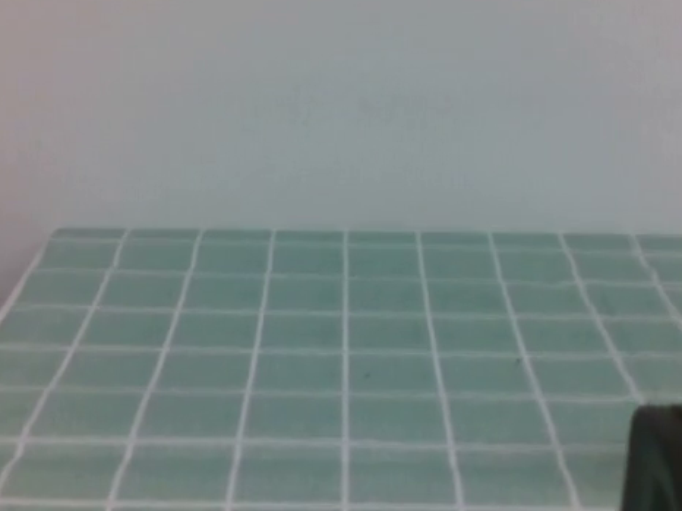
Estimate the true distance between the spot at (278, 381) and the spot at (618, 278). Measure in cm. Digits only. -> 22.1
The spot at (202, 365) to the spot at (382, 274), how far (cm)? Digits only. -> 13.1
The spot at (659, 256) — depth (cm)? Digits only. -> 54.6
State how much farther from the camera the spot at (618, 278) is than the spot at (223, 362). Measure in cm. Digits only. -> 8.0
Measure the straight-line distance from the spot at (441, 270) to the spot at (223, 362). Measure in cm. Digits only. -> 15.2
